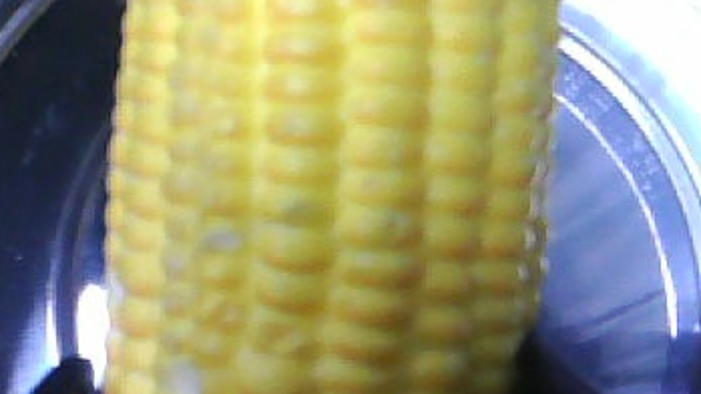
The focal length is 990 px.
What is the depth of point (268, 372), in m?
0.089
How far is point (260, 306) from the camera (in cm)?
8.9
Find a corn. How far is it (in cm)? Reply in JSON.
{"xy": [334, 127], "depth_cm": 8.8}
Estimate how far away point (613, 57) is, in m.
0.200
